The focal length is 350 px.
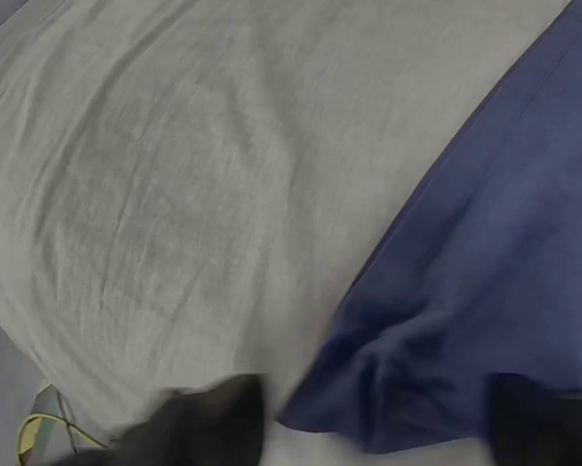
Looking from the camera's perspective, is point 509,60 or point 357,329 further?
point 509,60

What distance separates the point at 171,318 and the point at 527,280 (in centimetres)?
15.6

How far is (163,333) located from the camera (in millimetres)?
151

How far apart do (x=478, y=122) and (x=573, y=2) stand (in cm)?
20.9

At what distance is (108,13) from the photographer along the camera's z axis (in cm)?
32.3

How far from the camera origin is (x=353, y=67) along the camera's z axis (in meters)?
0.199

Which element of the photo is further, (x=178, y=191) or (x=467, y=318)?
(x=178, y=191)

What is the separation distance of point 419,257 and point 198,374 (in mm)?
104

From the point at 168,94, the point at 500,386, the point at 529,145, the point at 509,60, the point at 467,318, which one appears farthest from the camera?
the point at 168,94

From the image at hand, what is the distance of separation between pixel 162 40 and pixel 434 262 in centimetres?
27.2

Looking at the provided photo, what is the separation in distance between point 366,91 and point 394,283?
0.373ft

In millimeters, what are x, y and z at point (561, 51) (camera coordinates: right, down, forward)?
(184, -131, 176)

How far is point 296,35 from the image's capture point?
0.224 metres

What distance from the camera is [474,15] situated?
0.674 feet

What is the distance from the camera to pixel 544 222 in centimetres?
13.0

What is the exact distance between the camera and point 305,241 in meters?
0.154

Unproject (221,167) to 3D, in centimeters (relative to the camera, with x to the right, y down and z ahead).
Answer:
(-3.7, -3.4, 18.3)

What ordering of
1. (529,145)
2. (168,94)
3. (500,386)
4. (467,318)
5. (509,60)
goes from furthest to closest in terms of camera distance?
(168,94) > (509,60) > (529,145) > (467,318) > (500,386)

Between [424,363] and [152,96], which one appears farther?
[152,96]

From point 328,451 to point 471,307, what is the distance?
8.0cm

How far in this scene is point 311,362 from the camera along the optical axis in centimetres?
13.2

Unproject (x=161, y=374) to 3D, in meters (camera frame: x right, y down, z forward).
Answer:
(-0.059, 0.060, 0.143)

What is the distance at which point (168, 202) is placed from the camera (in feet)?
0.592
